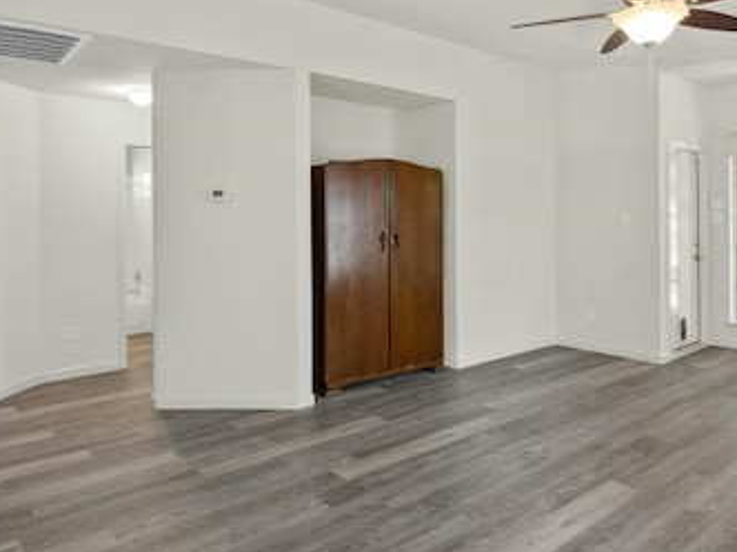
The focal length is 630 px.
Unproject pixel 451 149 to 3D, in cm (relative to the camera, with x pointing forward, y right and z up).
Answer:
(526, 73, 110)

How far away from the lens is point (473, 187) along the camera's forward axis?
5.43 m

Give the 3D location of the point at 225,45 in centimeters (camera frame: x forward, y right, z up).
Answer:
(392, -87, 145)

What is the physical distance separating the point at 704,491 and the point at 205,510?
241 cm

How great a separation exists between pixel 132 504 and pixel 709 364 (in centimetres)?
464

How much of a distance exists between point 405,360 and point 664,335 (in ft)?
7.78

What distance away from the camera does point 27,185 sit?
5250 millimetres

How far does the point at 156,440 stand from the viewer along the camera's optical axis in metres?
4.08

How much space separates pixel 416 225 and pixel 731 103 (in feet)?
11.3

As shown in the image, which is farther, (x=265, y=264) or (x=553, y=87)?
(x=553, y=87)

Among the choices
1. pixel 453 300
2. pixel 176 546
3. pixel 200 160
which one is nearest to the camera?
pixel 176 546

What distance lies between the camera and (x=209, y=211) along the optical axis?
14.7 feet

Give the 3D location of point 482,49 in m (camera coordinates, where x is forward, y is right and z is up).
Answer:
(5.17, 0.99, 1.95)

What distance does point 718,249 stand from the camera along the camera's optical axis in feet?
19.4

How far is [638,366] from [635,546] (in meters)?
3.01

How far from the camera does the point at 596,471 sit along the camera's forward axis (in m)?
3.34

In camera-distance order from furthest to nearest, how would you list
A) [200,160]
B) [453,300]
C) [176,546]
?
[453,300] > [200,160] > [176,546]

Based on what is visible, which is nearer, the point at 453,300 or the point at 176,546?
the point at 176,546

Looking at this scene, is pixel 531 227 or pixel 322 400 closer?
pixel 322 400

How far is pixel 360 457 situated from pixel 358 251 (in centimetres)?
172

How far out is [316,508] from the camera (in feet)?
10.1

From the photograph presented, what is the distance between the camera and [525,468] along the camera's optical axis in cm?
341

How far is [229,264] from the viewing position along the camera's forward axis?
4.50m
